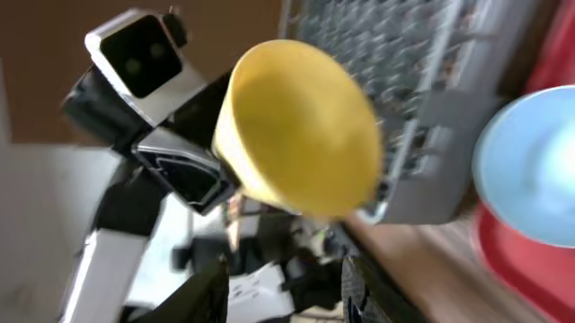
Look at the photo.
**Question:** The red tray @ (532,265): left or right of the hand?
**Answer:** Right

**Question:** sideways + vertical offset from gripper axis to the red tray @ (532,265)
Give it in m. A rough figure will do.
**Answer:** Right by 0.23 meters and down by 0.13 meters

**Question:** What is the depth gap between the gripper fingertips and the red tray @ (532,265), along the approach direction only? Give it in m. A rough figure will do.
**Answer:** 0.14 meters

